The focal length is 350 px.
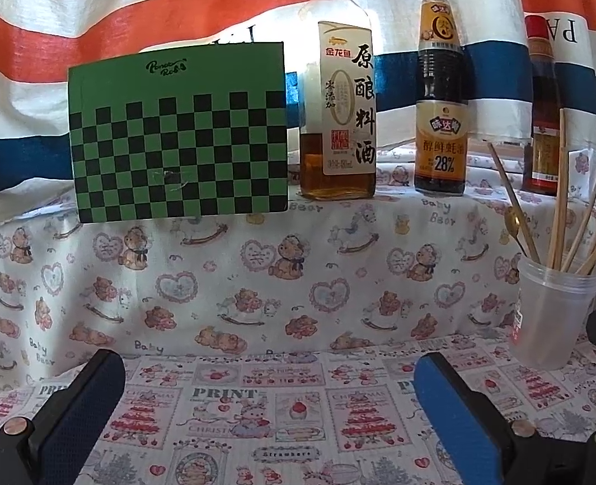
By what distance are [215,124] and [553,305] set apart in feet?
1.081

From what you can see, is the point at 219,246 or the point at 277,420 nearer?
the point at 277,420

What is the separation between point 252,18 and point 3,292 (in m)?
0.401

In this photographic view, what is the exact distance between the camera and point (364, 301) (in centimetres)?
31.4

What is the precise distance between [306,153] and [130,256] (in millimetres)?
180

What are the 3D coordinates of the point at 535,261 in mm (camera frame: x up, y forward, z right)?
(-16, 272, 228)

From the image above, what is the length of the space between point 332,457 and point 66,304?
26.8cm

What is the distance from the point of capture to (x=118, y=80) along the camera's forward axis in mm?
214

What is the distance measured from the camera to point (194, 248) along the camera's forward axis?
0.277 metres

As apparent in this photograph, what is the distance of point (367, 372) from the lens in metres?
0.295

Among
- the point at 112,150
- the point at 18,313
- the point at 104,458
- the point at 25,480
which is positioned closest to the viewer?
the point at 25,480

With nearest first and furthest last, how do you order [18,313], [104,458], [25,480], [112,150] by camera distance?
1. [25,480]
2. [104,458]
3. [112,150]
4. [18,313]

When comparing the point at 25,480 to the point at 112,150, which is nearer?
the point at 25,480

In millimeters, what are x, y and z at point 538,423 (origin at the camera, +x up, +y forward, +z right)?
(-142, 200, 200)

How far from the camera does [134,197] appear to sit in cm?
24.5

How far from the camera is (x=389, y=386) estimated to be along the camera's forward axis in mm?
273

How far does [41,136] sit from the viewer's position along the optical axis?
263 millimetres

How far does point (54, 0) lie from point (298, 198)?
1.221ft

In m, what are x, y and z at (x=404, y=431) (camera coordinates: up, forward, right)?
(-0.138, 0.219, 0.082)

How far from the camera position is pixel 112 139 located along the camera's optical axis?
227mm

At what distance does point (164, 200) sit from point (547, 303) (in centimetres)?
34.6

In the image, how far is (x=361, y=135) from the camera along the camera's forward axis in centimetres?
29.8

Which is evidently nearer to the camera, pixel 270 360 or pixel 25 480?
pixel 25 480
